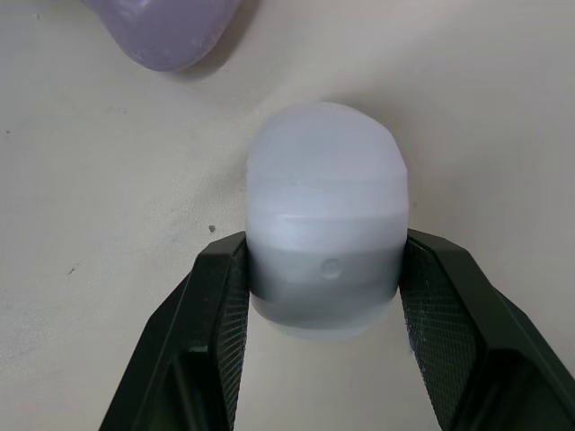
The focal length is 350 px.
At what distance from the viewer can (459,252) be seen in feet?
0.25

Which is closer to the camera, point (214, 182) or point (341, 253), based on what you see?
point (341, 253)

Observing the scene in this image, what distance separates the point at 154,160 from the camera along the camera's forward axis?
12.4 centimetres

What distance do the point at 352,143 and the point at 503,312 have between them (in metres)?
0.05

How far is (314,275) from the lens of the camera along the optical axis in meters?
0.08

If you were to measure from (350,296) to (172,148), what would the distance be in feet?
0.27

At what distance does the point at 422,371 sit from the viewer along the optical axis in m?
0.08

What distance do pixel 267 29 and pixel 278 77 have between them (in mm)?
16

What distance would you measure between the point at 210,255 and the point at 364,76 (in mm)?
74

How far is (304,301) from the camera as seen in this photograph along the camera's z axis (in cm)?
8.0

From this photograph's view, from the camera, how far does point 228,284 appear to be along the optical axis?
0.231ft

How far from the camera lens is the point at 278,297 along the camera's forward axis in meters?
0.08

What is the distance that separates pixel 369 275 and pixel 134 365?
0.165 ft

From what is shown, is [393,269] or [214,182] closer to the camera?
[393,269]

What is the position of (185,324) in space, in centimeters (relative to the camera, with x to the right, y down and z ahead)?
(-1.8, 1.9, 6.2)

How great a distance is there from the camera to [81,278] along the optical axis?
0.13m

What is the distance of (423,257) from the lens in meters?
0.08

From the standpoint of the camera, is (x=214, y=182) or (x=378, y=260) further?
(x=214, y=182)

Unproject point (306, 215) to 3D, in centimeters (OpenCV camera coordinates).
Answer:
(0.4, 0.0, 7.5)

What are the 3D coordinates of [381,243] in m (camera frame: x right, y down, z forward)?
(0.020, 0.006, 0.078)

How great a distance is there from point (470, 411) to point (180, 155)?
0.356 ft
